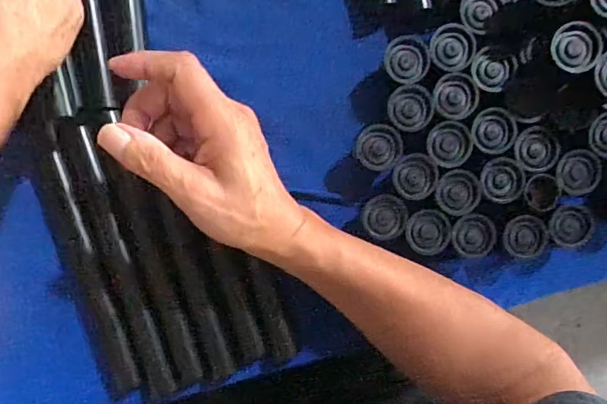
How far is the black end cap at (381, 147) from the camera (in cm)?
36.6
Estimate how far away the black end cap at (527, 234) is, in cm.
37.3
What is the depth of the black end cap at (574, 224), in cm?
37.5
